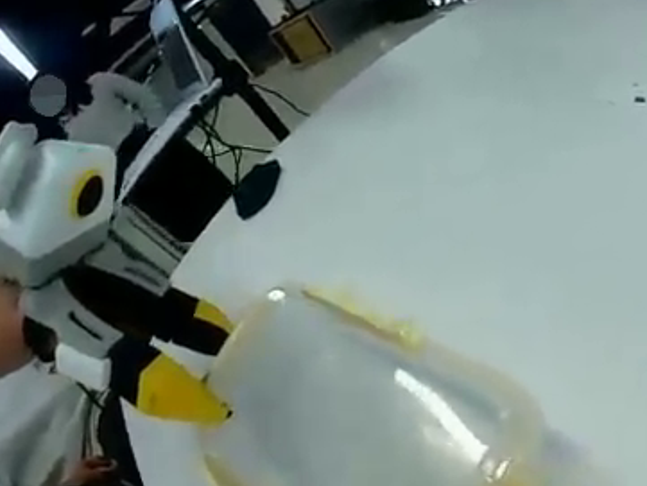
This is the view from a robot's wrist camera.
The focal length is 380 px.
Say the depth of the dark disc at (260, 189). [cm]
50.0
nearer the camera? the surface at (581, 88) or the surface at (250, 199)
surface at (581, 88)
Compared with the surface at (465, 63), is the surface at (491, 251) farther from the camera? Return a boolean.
false
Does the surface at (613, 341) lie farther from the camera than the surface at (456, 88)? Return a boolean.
false
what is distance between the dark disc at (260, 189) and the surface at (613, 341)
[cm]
43.9
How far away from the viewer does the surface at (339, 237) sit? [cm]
35.4
